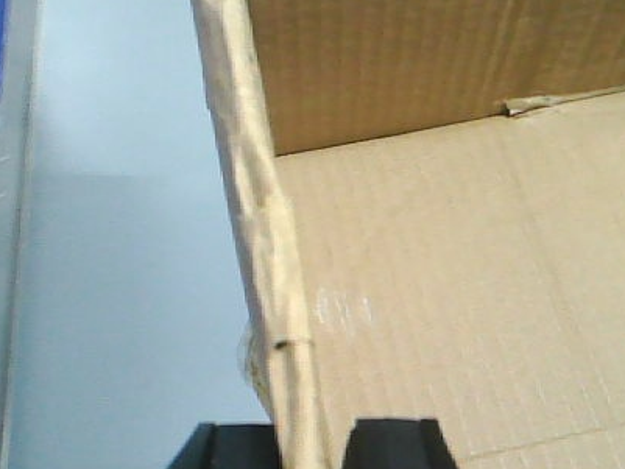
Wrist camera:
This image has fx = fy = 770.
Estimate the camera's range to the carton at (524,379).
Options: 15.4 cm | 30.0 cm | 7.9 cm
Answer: 30.0 cm
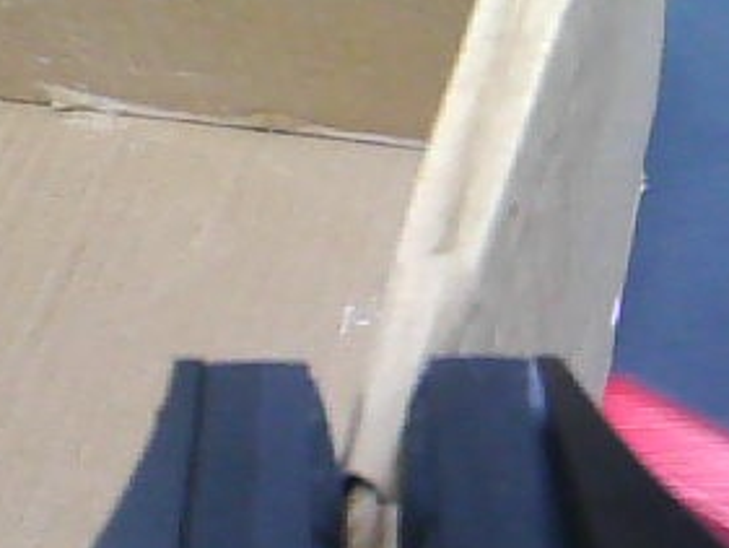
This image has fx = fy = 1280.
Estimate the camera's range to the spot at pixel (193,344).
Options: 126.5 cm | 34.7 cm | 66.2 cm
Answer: 34.7 cm
